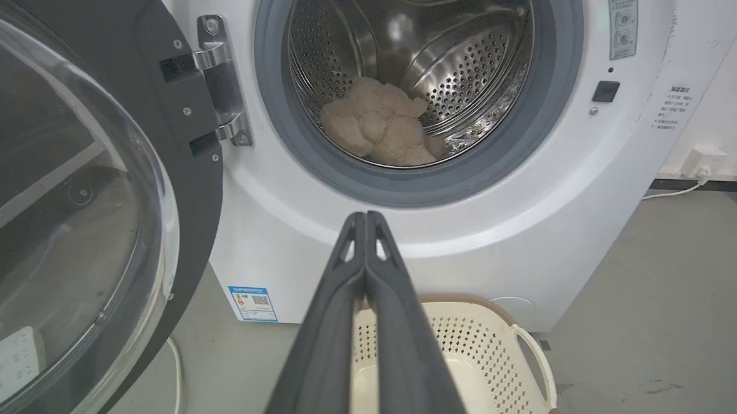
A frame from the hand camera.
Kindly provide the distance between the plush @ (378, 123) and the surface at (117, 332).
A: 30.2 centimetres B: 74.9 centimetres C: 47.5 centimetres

C: 47.5 centimetres

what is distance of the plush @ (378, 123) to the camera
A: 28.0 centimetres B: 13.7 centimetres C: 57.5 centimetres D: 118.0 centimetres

C: 57.5 centimetres

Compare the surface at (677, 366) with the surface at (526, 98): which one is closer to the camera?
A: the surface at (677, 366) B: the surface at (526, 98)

B: the surface at (526, 98)

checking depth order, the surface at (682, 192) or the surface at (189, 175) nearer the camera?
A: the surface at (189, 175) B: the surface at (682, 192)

A: the surface at (189, 175)

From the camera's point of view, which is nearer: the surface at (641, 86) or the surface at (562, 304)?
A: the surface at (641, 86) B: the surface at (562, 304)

A: the surface at (641, 86)

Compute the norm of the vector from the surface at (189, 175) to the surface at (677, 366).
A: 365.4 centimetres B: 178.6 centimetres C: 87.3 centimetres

C: 87.3 centimetres

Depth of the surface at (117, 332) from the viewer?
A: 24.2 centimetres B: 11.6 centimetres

A: 24.2 centimetres

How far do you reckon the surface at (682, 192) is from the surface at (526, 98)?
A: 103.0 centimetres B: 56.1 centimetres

A: 103.0 centimetres

